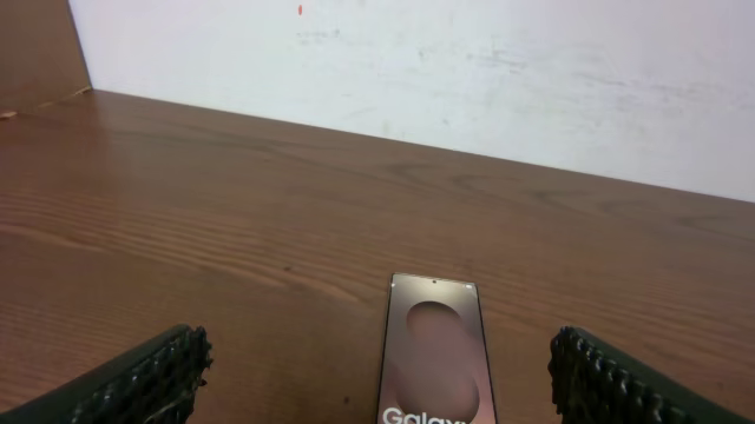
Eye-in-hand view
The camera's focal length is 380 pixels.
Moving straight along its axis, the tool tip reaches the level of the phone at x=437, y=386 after 10.5 cm.
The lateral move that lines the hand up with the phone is 3.8 cm right.
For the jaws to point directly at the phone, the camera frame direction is down.
